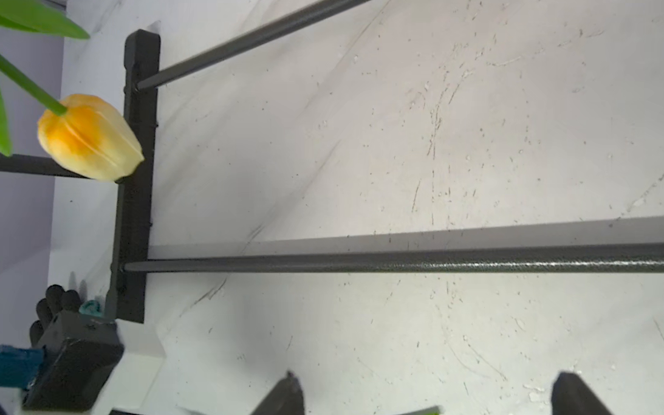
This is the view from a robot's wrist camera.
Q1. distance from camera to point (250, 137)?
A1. 40 centimetres

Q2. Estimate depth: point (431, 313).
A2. 26 centimetres

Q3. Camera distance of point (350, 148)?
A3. 32 centimetres

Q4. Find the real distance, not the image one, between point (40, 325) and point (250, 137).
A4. 41 centimetres

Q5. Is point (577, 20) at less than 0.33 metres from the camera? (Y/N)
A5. Y

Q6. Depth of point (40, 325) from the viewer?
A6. 62 centimetres

